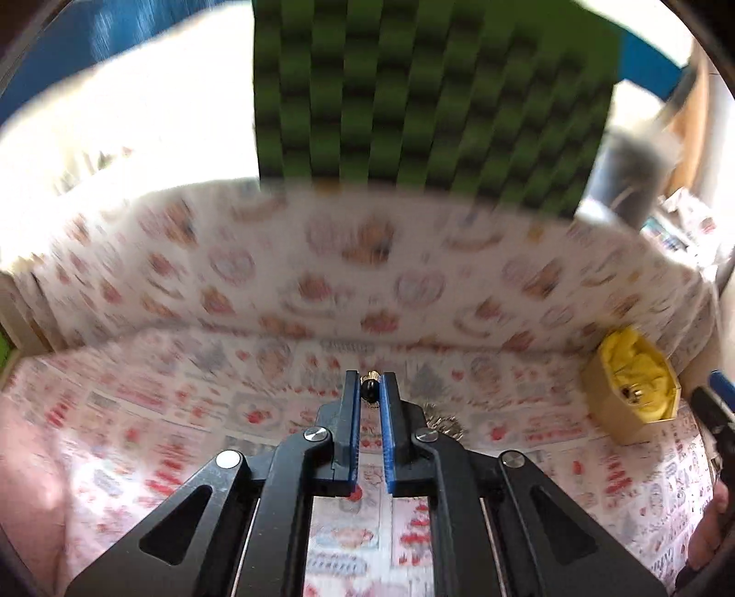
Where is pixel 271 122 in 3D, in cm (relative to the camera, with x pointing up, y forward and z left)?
(8.0, 9.9, 4.1)

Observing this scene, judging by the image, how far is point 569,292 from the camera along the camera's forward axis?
18.7 centimetres

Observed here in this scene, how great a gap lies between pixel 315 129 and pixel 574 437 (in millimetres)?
277

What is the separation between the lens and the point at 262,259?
0.18m

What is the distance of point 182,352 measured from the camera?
206 mm

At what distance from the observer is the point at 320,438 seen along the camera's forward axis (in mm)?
72

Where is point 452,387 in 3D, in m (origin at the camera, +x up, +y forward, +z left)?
(-0.063, 0.207, -0.068)

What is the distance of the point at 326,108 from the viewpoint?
9.5 cm

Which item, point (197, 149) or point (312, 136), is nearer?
point (312, 136)

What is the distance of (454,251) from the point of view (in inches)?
6.69

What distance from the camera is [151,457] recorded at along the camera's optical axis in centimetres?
13.6

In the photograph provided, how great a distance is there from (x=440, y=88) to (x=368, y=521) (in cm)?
22.1

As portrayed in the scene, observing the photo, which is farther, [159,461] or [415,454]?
[159,461]

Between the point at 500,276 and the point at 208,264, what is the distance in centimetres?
20.8

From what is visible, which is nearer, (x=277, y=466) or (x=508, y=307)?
(x=277, y=466)

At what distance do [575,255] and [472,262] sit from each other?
8.5 cm

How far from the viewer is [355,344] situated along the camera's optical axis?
22.9 centimetres

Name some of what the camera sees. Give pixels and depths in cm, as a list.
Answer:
- black bead (369, 389): 11.8 cm
